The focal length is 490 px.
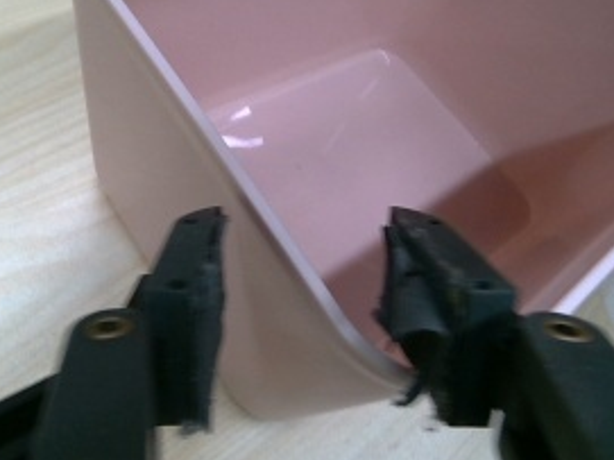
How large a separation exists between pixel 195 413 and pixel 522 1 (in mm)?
258

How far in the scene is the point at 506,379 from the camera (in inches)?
3.03

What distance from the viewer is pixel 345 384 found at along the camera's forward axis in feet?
0.307

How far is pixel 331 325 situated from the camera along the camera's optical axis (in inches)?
3.17

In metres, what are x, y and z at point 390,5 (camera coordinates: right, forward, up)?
(0.048, 0.287, 0.130)

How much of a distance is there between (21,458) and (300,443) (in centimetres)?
15.7

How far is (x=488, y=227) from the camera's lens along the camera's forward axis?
0.917 feet

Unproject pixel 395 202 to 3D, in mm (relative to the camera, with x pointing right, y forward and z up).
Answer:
(46, 268, 15)

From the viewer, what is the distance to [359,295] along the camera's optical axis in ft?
0.776

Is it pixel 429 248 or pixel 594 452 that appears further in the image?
pixel 429 248

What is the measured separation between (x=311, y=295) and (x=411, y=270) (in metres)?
0.021

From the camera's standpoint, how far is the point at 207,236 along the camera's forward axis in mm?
86

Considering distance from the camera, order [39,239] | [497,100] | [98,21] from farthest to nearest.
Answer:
[497,100] > [39,239] > [98,21]

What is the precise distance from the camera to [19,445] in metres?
0.060

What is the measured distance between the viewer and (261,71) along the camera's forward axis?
263 millimetres

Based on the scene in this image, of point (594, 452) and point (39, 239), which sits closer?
point (594, 452)

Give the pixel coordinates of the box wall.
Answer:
(157, 157)

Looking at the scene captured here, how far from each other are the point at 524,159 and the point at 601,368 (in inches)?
9.68
